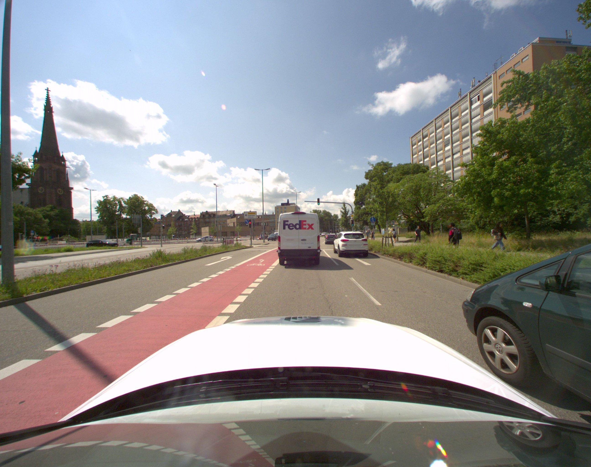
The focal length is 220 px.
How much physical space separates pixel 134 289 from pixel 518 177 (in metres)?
18.3

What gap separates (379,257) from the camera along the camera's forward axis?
44.1 ft

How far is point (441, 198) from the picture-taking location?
22.9m

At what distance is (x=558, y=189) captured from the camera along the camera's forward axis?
1106 centimetres

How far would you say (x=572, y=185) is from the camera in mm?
10556

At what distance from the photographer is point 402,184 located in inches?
1034

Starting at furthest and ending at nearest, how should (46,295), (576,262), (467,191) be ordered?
(467,191)
(46,295)
(576,262)

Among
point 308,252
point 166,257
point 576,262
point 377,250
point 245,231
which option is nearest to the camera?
point 576,262

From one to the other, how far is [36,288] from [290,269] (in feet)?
24.3

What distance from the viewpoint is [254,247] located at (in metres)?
26.3

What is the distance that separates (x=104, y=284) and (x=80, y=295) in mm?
1329

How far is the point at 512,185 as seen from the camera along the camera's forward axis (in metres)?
12.5

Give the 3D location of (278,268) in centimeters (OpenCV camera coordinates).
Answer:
(-95, 159, 983)

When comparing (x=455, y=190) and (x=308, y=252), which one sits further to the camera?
(x=455, y=190)

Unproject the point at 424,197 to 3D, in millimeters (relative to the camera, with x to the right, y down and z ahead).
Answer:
(16327, -4525, 28964)

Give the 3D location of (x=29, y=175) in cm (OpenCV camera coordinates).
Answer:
(-2409, -502, 1970)

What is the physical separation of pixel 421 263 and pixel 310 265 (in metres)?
4.78

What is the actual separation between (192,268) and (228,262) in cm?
261

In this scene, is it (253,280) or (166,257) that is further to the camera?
(166,257)

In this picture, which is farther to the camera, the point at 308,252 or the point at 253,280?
the point at 308,252

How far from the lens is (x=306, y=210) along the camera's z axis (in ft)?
33.5

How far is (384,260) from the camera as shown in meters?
12.2

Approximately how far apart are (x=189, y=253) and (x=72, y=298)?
28.2 feet
